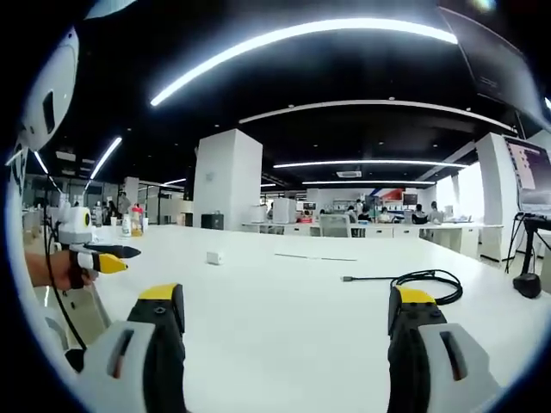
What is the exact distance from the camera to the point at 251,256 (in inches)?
24.17

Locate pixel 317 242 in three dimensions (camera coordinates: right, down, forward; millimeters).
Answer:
(174, 182, 996)

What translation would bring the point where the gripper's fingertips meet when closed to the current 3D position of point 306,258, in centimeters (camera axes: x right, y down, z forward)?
(5.9, 11.1, 47.3)

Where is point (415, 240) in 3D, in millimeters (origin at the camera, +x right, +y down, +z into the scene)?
(766, 183, 870)

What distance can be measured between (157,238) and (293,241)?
2.605ft

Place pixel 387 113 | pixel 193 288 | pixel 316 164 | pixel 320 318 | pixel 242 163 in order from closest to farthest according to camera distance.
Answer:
pixel 320 318 < pixel 193 288 < pixel 387 113 < pixel 242 163 < pixel 316 164

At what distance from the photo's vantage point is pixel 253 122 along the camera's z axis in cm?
329.1

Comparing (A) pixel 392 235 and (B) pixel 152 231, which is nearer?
(B) pixel 152 231

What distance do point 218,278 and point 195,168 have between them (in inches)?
152.96

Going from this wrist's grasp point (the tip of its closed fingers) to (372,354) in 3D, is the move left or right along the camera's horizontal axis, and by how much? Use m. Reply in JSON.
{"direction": "right", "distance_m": 0.080}

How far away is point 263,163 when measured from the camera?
5.373m

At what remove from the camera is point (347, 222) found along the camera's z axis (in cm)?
208.6

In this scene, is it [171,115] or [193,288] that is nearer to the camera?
[193,288]

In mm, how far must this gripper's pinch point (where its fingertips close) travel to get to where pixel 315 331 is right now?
121

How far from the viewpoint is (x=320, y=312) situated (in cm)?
24.1

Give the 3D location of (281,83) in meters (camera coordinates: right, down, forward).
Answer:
(-0.061, -1.844, 2.179)

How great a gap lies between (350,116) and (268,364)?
3.582 metres

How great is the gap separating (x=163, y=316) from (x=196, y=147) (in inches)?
189.55

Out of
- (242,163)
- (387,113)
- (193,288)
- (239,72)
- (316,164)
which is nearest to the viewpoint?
(193,288)

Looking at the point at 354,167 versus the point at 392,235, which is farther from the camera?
the point at 354,167

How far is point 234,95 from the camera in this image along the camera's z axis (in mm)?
2390

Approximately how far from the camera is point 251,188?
3785 millimetres

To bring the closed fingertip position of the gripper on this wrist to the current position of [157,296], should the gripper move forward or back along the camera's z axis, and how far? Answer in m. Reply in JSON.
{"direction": "back", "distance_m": 0.046}

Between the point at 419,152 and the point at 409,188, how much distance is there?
196.9 cm

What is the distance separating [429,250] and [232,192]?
10.189 ft

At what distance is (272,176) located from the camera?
5477mm

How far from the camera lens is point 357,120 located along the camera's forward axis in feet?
9.786
